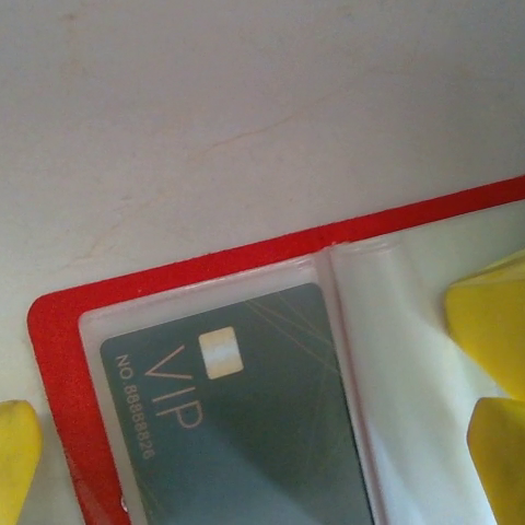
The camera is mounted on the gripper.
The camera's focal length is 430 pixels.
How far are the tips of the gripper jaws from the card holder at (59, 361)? Around 4.9 cm, I'd say.
